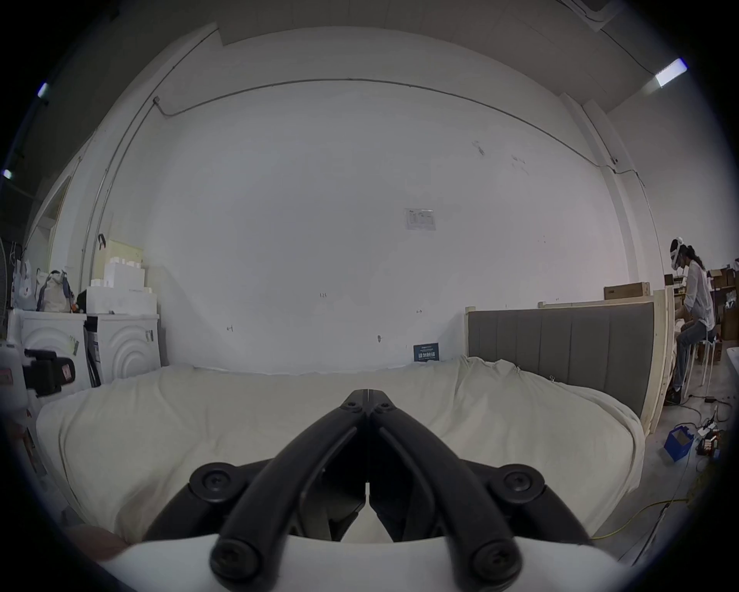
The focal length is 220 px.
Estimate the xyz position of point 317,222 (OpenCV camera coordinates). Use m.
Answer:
(-0.346, -0.490, 1.366)

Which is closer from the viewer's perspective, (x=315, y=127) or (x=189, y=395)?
(x=189, y=395)

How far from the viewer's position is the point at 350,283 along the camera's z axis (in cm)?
136.1

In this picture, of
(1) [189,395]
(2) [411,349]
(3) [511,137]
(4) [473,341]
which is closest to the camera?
(1) [189,395]

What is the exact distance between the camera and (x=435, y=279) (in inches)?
56.47

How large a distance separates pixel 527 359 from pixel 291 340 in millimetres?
1278

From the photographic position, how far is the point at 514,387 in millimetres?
650

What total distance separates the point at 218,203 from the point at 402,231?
4.524 ft

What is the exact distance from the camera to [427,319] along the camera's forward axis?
1404mm

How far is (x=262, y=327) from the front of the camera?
1267 millimetres

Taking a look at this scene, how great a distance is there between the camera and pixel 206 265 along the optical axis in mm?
1247

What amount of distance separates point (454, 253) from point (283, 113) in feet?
6.205

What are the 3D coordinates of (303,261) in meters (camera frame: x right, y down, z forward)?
(-0.417, -0.220, 1.336)

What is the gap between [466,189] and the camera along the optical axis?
153.9 centimetres

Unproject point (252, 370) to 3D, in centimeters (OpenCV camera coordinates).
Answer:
(-75.3, 47.6, 123.0)

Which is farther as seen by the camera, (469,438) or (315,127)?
(315,127)

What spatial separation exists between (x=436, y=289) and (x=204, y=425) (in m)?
1.428

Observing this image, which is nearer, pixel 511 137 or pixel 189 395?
pixel 189 395

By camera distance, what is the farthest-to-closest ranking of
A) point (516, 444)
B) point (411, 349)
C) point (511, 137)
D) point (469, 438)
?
point (511, 137), point (411, 349), point (469, 438), point (516, 444)

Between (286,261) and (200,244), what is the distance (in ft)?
2.340

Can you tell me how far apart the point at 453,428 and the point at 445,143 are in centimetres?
206.4

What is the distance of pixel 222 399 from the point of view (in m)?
0.674

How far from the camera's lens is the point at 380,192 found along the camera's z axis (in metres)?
1.438
